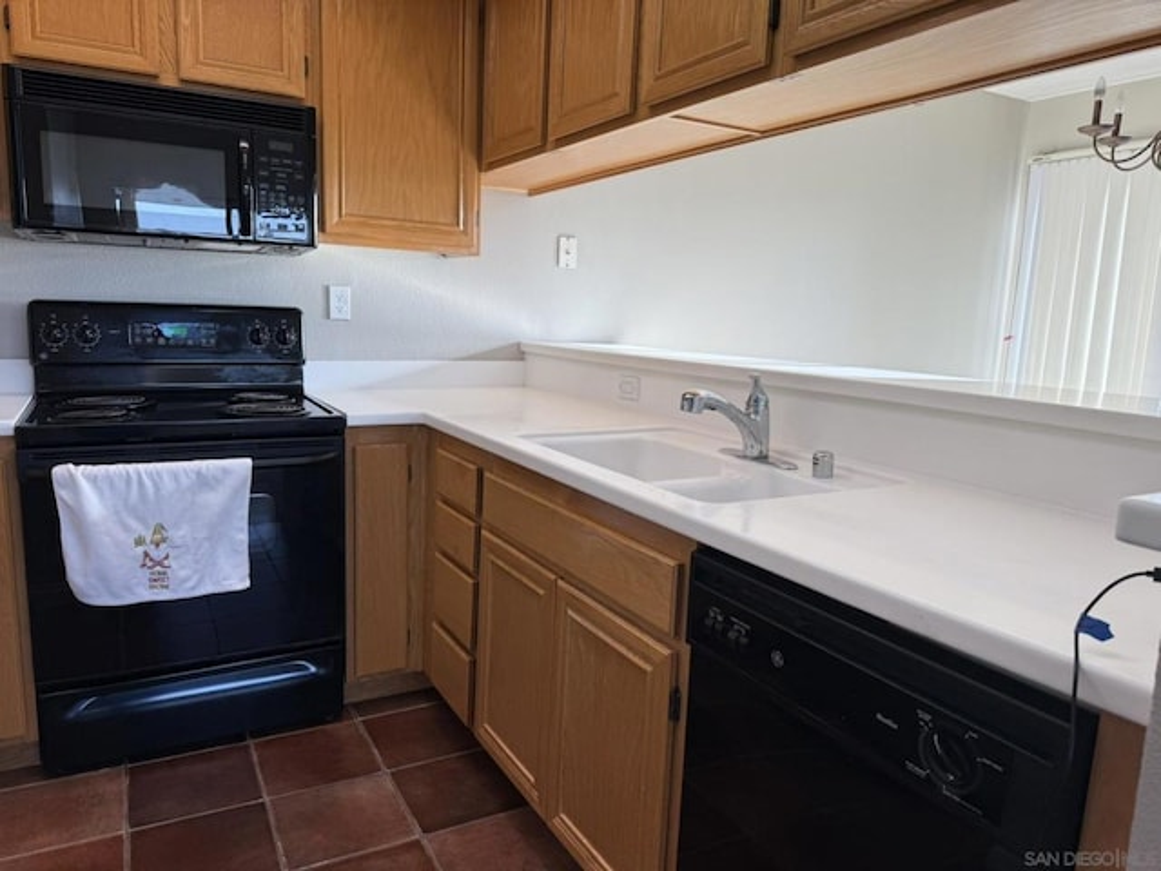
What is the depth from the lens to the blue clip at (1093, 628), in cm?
78.8
